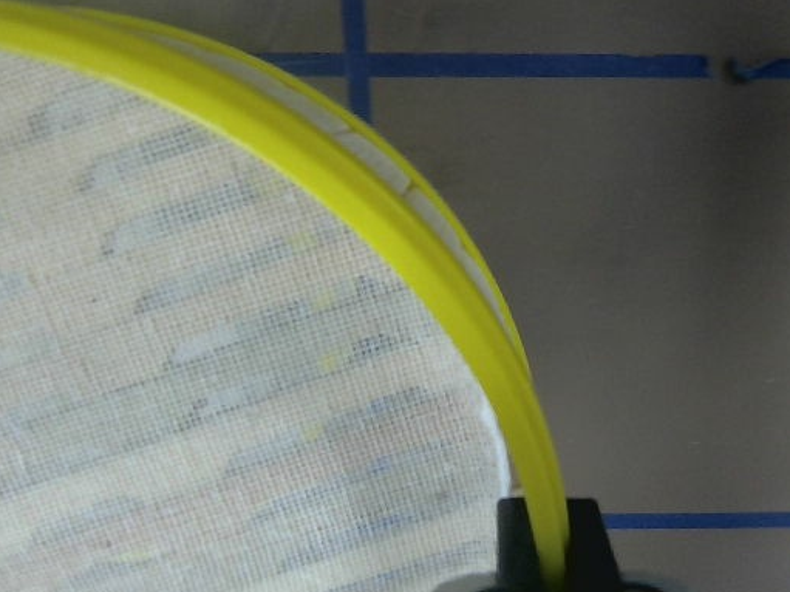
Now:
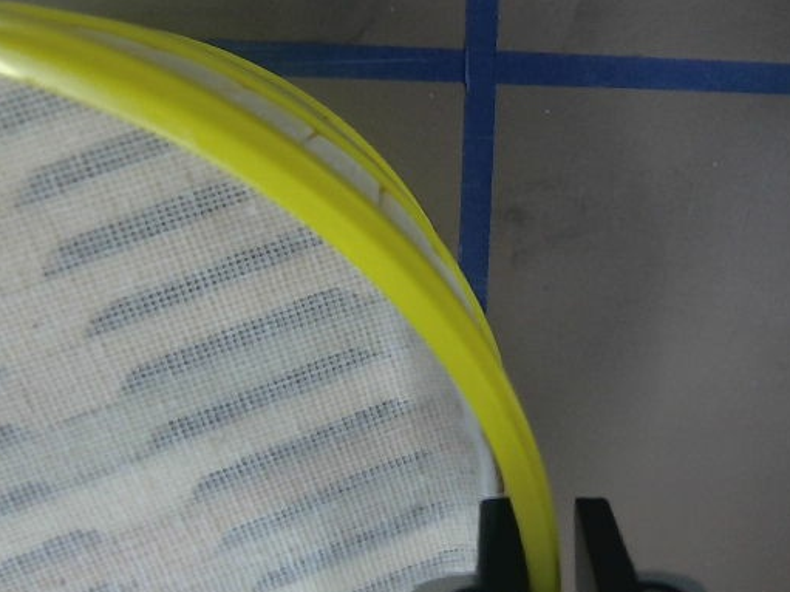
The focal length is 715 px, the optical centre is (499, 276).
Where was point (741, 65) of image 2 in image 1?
[555, 56]
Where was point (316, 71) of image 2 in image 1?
hidden
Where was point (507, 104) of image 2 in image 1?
[379, 93]
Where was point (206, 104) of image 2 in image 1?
moved
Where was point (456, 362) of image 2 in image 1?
moved
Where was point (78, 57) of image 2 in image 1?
moved
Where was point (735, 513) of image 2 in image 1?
[583, 403]
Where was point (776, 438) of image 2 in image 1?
[612, 345]
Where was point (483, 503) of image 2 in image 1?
moved
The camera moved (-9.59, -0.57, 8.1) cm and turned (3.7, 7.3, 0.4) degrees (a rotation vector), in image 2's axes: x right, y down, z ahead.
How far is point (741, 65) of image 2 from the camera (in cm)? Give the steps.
In image 1: (555, 56)
Lens distortion: small
Corrected for the turn = (555, 56) rotated by (-3.7, -7.3, -0.4) degrees = (462, 106)
Disparity in x = 462 − 741 = -279 px
Pixels from centre = 462 − 499 = -37 px
Depth = (focal length × move right − pixels from centre × move ahead) ÷ disparity = (715 × (-9.59) − (-37) × 8.1) ÷ (-279) = (-6856.85 − (-299.7)) ÷ (-279) = -6557.15 ÷ (-279) = 23.5 cm
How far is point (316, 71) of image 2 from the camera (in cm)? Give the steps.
In image 1: hidden, so can't triangulate
Depth by eye ≈ 21.7 cm
